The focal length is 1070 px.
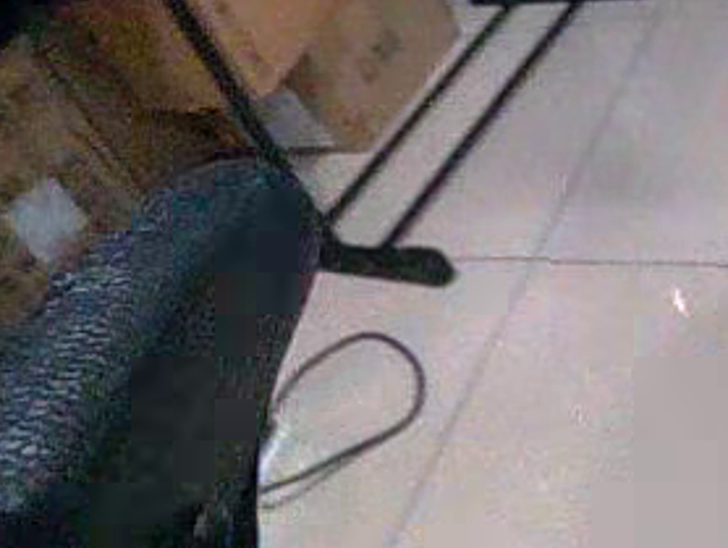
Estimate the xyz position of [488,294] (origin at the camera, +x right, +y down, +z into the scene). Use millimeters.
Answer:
(146, 25, 1255)

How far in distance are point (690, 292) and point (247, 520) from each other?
108.4 centimetres

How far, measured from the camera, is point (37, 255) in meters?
1.488

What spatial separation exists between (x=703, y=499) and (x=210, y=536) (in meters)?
0.941

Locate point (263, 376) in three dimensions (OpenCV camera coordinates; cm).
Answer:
(-0.8, 0.8, 9.1)

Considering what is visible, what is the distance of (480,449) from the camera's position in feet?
3.632

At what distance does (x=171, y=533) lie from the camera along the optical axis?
7.6 cm

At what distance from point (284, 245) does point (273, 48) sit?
1357 millimetres

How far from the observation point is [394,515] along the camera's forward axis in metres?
1.103

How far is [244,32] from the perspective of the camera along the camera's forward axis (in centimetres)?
137.6

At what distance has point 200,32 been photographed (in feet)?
3.992

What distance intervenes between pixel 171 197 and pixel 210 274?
0.53 inches

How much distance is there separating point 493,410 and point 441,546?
0.154 metres

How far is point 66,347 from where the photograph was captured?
0.233ft

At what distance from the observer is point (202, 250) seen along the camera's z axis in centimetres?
7.9

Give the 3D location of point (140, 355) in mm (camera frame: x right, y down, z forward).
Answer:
(-14, 5, 71)

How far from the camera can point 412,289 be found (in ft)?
4.324
